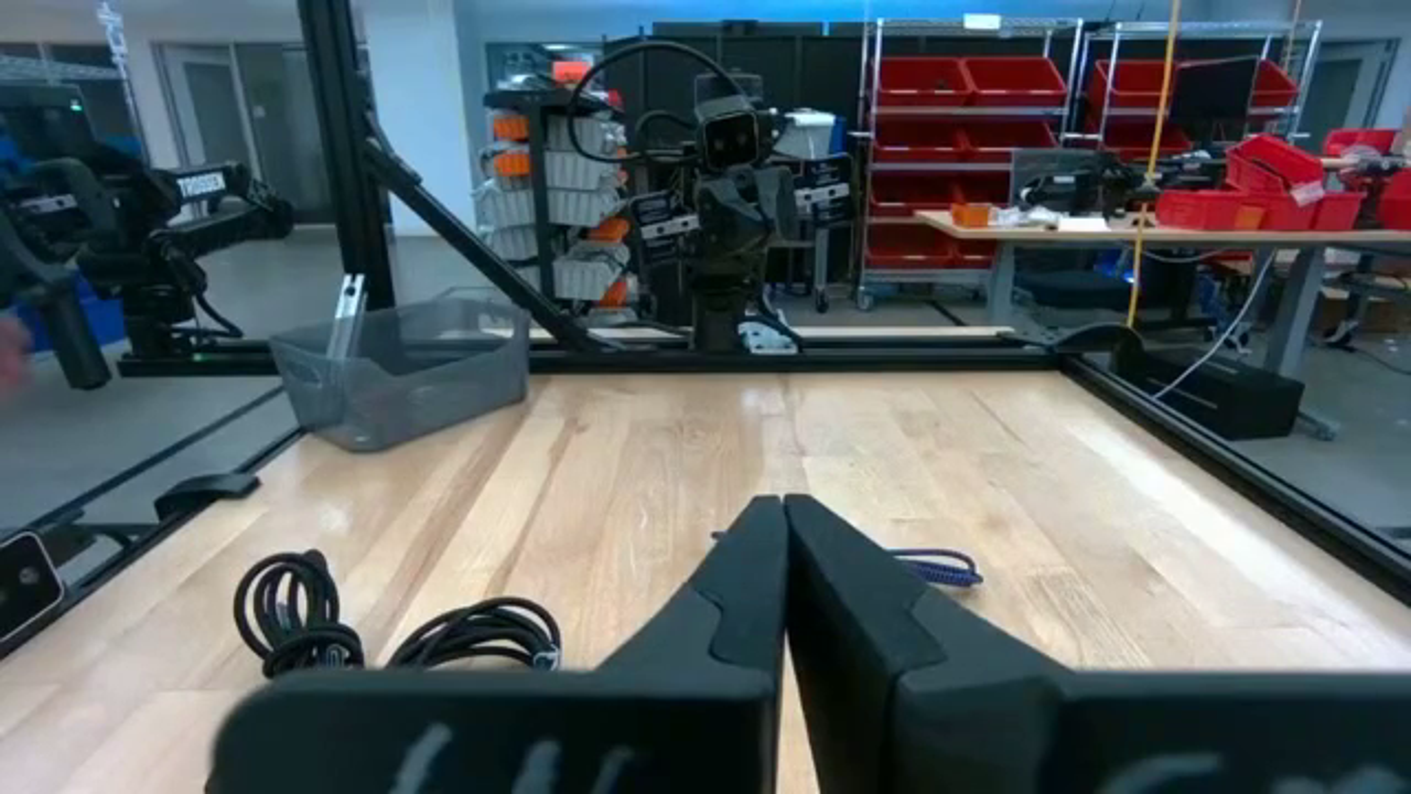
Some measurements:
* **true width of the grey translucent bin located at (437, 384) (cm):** 19.9
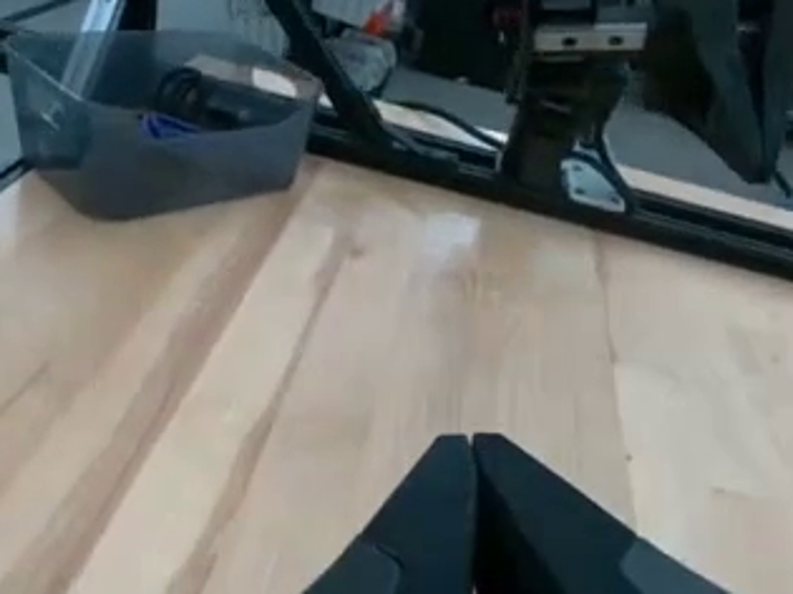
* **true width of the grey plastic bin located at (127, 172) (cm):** 19.9
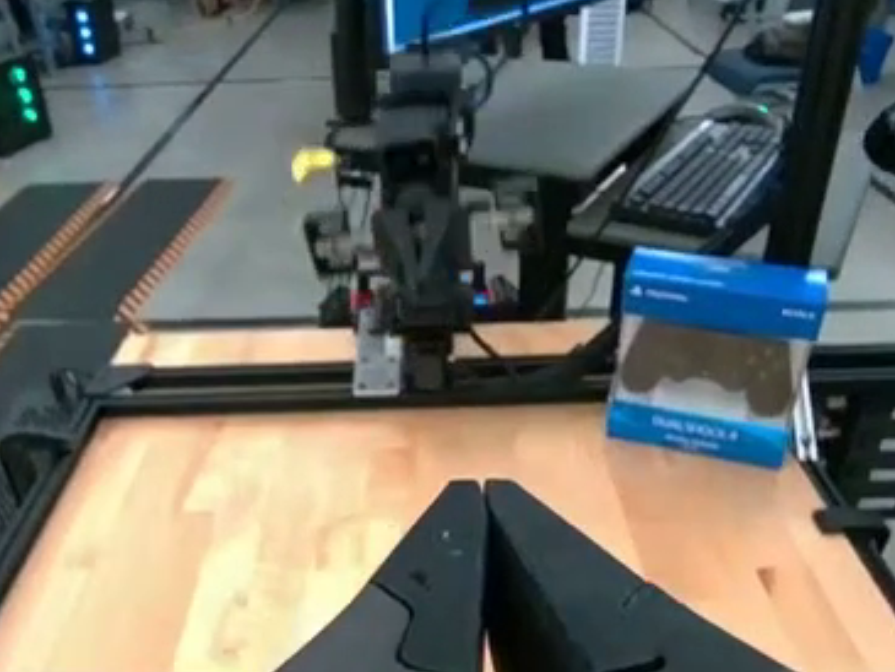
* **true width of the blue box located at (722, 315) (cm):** 16.5
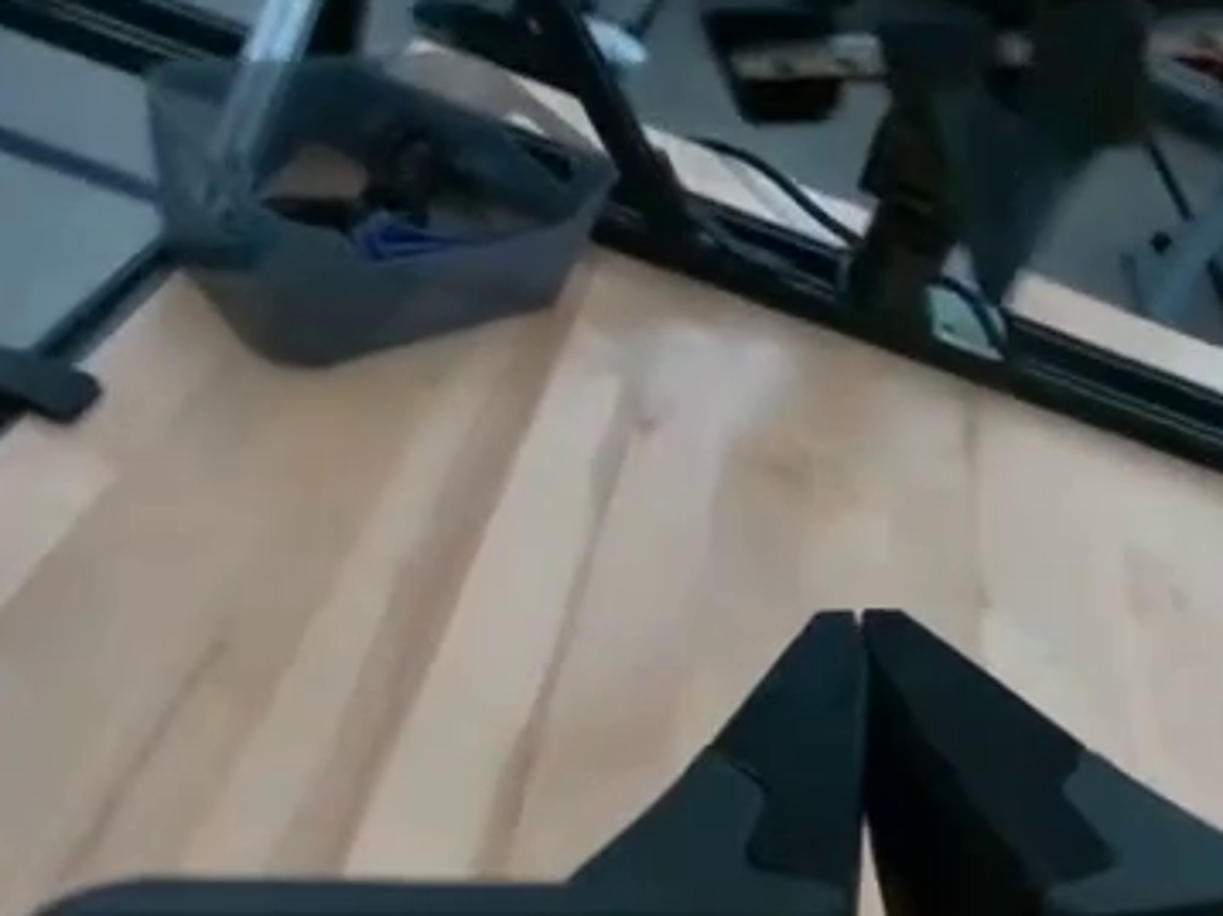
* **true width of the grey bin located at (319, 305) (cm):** 20.0
